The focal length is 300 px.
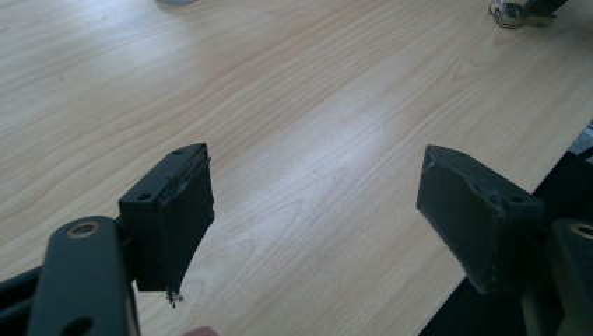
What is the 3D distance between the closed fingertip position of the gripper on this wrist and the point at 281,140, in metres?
0.12

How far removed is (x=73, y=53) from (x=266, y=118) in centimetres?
18.1

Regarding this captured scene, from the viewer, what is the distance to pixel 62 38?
0.27 m

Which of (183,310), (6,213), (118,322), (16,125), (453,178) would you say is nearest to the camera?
(118,322)

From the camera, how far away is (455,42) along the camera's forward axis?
11.42 inches

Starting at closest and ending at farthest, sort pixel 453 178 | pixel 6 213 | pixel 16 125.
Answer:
pixel 453 178 → pixel 6 213 → pixel 16 125

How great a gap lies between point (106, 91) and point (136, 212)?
215 millimetres

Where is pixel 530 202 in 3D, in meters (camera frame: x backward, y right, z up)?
(-0.070, 0.055, -0.008)

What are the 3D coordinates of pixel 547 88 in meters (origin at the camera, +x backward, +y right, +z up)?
(-0.265, 0.221, 0.070)

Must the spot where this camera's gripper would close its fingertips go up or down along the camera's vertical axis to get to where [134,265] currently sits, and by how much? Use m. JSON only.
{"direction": "down", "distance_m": 0.029}

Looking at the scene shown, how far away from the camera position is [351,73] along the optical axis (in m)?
0.26

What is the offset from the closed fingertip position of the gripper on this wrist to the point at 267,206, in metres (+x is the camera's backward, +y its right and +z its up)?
(-0.092, -0.024, -0.030)

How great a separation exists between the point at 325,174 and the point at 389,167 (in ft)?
0.15

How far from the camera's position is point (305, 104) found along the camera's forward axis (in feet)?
0.80

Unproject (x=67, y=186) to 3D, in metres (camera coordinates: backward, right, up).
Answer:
(-0.199, -0.151, -0.012)

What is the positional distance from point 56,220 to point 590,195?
14.23 inches

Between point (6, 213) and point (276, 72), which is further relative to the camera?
point (276, 72)

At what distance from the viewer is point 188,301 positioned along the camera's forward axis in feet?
0.56

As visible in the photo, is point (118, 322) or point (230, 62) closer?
point (118, 322)

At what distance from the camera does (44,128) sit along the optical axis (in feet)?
0.72

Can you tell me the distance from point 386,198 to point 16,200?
0.791 feet

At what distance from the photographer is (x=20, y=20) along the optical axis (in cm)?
27.6

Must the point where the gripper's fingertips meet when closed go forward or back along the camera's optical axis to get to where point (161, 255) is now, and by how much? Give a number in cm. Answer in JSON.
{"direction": "back", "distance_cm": 3.3}

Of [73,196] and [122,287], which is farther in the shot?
[73,196]

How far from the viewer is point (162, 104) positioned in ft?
0.78

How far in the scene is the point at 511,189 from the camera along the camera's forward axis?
2.98 inches

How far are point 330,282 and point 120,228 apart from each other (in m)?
0.13
